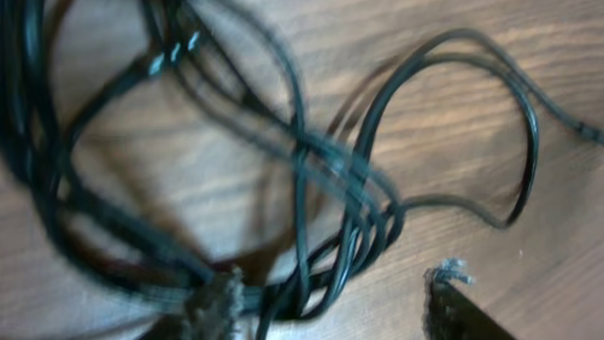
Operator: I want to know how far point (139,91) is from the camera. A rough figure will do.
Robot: 15cm
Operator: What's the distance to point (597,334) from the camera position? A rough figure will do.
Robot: 30cm
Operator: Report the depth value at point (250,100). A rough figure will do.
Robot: 16cm
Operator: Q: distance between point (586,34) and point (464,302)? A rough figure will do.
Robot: 23cm
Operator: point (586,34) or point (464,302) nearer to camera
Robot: point (464,302)
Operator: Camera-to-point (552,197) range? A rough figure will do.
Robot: 24cm
